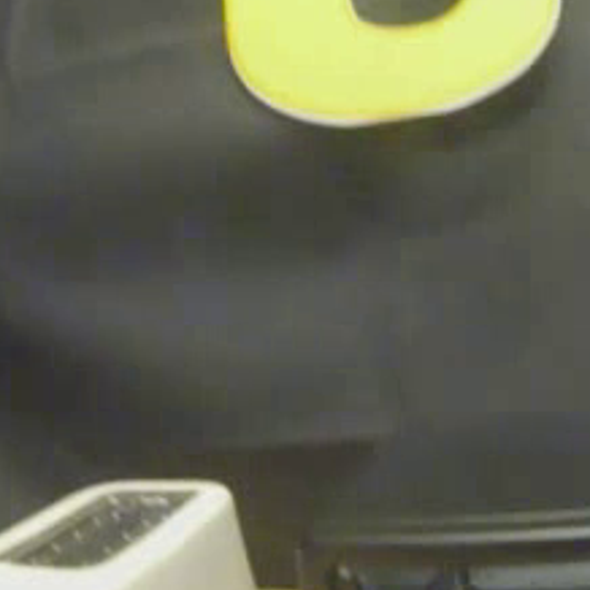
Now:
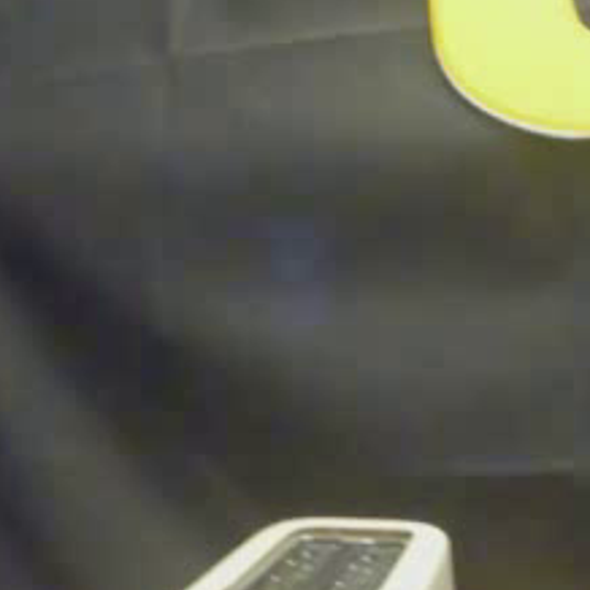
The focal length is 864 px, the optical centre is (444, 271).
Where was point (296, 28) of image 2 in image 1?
[116, 42]
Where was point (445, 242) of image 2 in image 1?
[243, 230]
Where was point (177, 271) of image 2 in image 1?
[21, 273]
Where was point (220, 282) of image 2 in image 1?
[57, 280]
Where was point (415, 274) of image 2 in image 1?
[220, 262]
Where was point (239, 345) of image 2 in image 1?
[76, 336]
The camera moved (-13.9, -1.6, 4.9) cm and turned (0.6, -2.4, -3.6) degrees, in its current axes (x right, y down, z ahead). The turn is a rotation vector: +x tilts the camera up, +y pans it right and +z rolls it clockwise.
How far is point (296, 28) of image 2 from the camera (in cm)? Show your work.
Match in image 1: (116, 42)
Lens distortion: too large to triangulate
Estimated depth ≈ 72.2 cm
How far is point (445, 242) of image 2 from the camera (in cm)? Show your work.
Match in image 1: (243, 230)
Lens distortion: too large to triangulate
Estimated depth ≈ 68.2 cm
